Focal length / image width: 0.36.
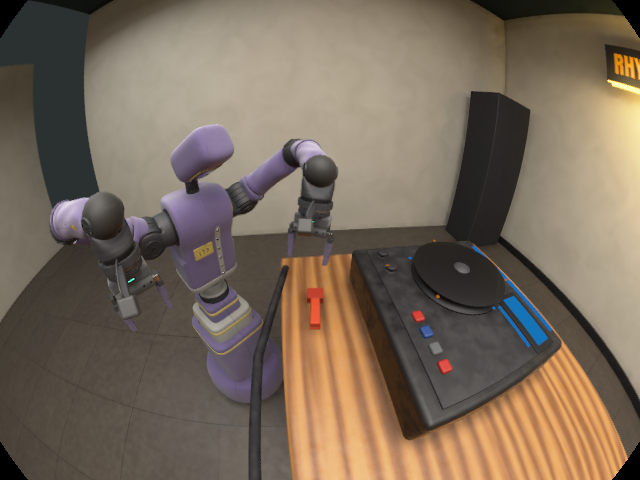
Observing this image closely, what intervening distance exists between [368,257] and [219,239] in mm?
446

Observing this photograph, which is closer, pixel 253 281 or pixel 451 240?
pixel 253 281

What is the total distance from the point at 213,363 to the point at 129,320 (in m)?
0.925

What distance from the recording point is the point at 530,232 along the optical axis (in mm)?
1934

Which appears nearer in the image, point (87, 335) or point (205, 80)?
point (87, 335)

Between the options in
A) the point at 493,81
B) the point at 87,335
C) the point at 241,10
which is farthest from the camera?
the point at 493,81

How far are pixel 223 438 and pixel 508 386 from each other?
4.020 ft

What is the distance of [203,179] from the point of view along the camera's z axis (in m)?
2.094

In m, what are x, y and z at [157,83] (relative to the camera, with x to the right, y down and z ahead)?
(-1.608, -1.549, 1.466)

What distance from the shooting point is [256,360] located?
0.484 metres

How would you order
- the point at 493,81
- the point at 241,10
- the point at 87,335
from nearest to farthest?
the point at 87,335, the point at 241,10, the point at 493,81

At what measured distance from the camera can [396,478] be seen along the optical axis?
24.6cm

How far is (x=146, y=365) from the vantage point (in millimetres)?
1036

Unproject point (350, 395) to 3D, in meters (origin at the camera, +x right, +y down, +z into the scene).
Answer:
(0.068, 0.348, 0.425)

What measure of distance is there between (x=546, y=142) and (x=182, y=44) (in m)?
3.954

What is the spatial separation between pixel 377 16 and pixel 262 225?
8.503 feet

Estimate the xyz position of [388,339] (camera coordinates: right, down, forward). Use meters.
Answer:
(0.144, 0.209, 0.433)

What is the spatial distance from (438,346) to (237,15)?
2660 millimetres

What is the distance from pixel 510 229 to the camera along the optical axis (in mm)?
2271

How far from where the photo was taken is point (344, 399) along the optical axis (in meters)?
0.417

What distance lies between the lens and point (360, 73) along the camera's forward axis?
175.8cm

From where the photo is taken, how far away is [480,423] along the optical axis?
1.014 ft

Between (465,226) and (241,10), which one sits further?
(465,226)
